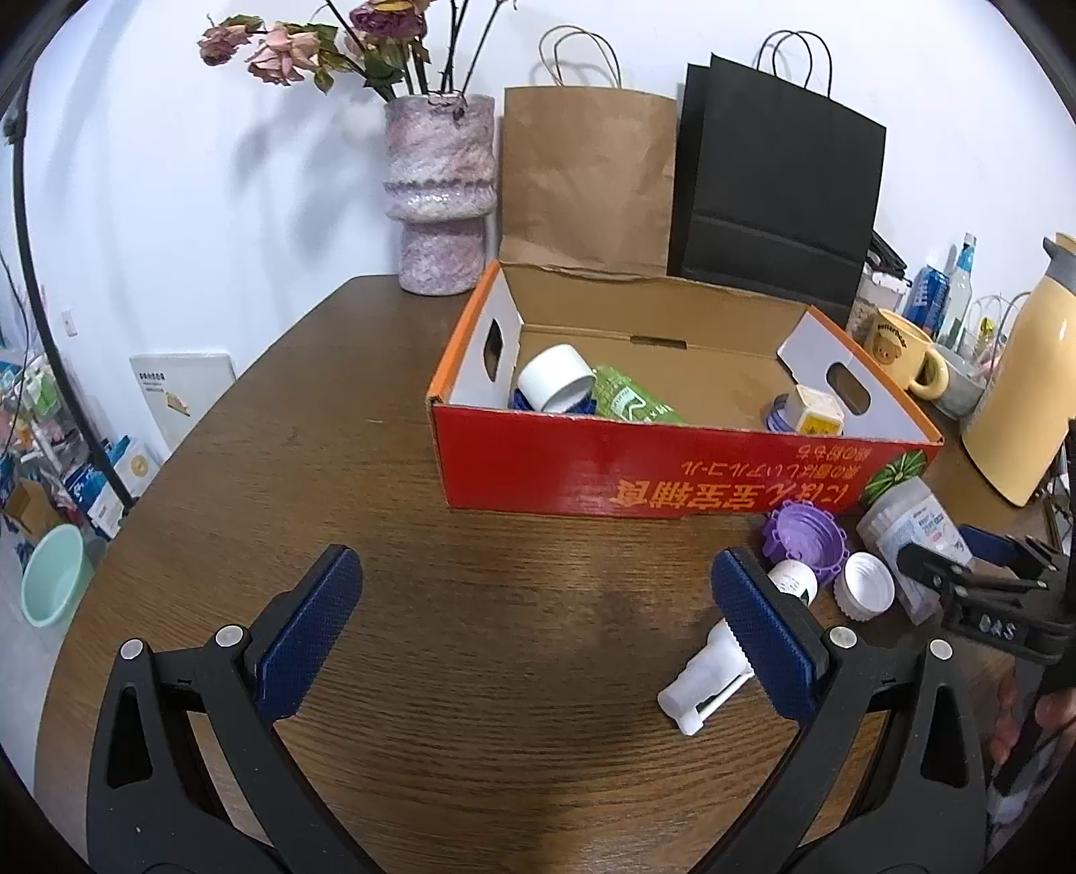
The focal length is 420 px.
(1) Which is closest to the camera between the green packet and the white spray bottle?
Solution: white spray bottle
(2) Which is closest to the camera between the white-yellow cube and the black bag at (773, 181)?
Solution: white-yellow cube
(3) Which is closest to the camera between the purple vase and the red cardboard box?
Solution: red cardboard box
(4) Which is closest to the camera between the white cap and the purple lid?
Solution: white cap
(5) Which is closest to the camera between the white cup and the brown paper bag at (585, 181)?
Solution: white cup
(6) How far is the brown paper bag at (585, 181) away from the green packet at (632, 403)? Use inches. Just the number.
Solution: 12.0
